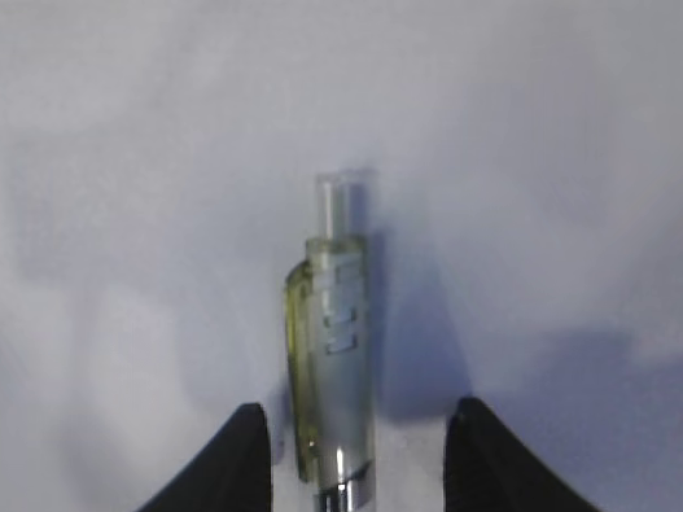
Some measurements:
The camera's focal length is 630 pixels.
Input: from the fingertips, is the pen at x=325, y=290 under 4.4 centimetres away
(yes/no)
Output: Yes
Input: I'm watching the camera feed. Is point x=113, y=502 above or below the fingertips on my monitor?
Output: Below
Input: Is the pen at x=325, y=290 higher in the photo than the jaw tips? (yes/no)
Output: Yes
